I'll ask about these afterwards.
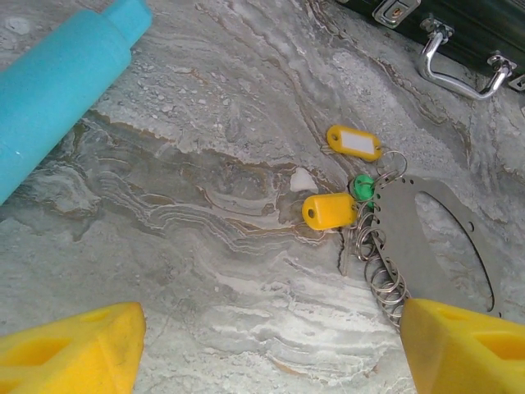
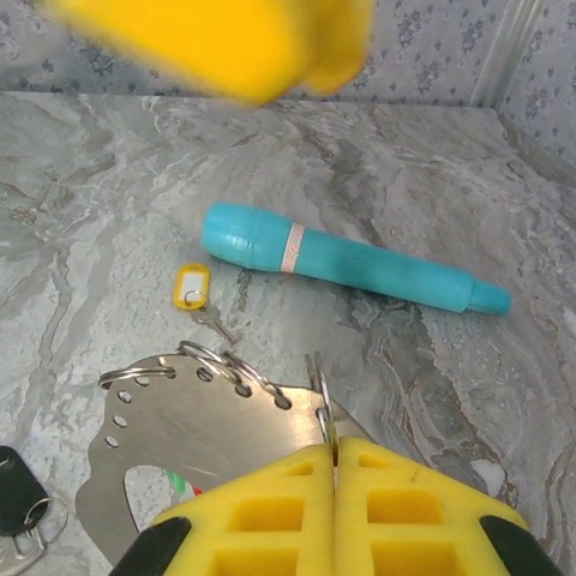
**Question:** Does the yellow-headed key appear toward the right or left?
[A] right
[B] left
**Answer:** B

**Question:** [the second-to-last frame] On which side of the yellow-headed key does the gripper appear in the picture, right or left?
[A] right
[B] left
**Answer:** B

